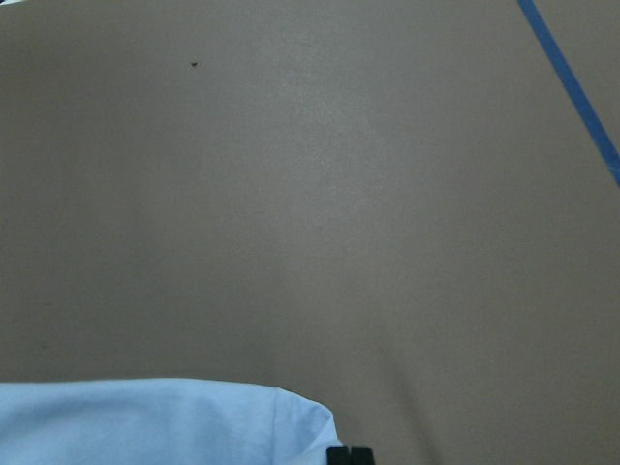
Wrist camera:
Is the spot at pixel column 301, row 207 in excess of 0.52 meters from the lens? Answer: No
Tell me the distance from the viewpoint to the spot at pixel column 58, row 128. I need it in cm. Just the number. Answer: 25.7
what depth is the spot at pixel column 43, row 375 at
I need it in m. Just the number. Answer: 0.219
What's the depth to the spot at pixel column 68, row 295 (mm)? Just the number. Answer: 231
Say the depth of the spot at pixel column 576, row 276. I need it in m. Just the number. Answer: 0.242
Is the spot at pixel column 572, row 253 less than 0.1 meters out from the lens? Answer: No
